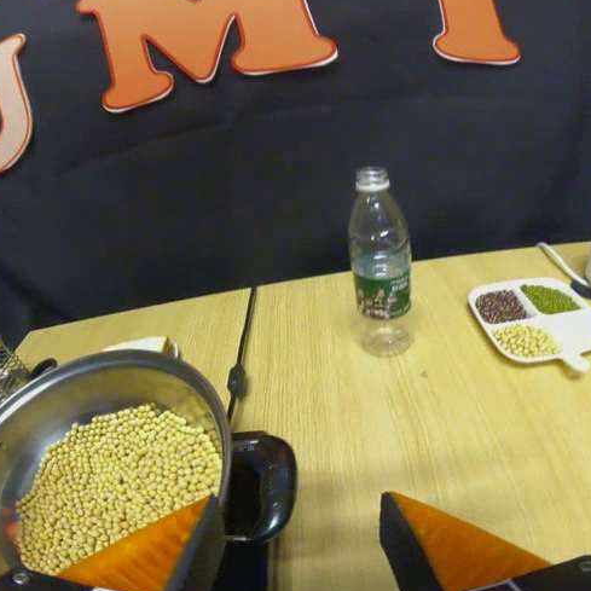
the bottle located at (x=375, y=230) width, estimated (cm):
6
